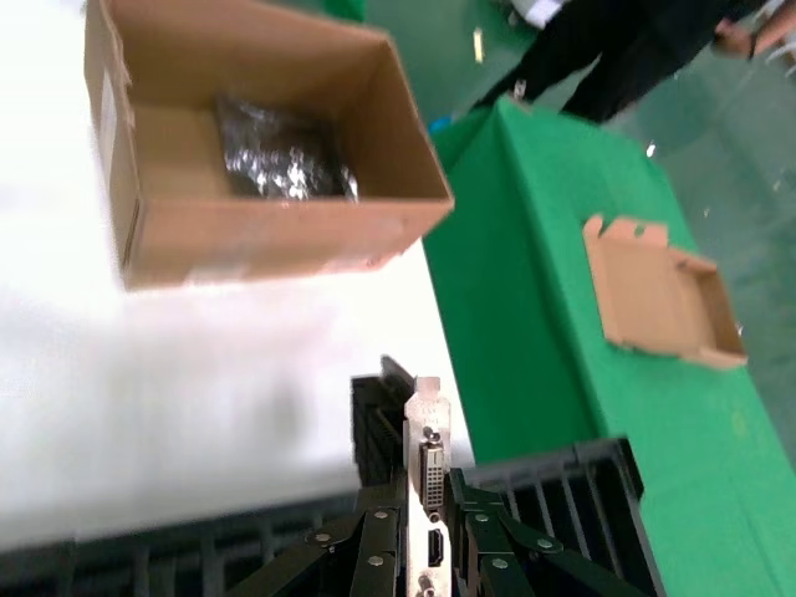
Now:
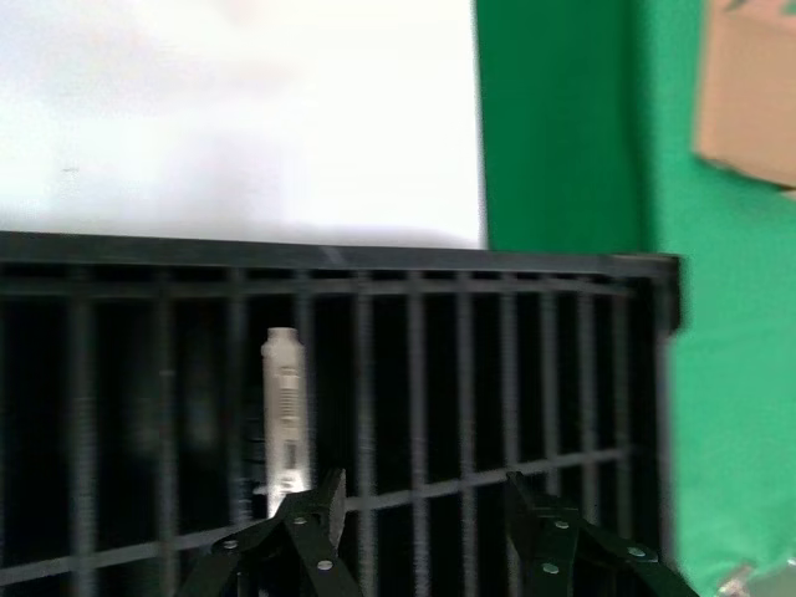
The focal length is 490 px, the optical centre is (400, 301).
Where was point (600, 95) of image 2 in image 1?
[524, 303]
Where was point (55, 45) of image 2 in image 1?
[142, 346]
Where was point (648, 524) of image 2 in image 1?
out of view
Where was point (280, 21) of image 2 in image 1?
[299, 300]
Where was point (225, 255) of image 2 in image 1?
[315, 503]
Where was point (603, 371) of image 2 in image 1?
[594, 541]
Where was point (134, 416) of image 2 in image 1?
out of view
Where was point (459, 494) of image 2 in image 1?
out of view
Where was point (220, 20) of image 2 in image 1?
[257, 306]
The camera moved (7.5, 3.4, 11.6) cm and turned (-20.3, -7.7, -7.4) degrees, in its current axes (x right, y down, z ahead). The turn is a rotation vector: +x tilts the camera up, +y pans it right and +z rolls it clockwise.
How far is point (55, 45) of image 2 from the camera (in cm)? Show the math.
In image 1: (142, 346)
Lens distortion: small
Corrected for the turn = (142, 346) rotated by (20.3, 7.7, 7.4) degrees = (220, 142)
Parallax in x = 220 - 55 = 165 px
Pixels from centre = 220 - 400 = -180 px
Depth = (focal length × move right - pixels from centre × move ahead) / parallax = (490 × 7.5 - (-180) × 11.6) / 165 = (3675 - (-2088)) / 165 = 5763 / 165 = 34.9 cm
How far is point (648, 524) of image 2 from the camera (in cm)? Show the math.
In image 1: out of view, so can't triangulate
Depth by eye ≈ 40.4 cm
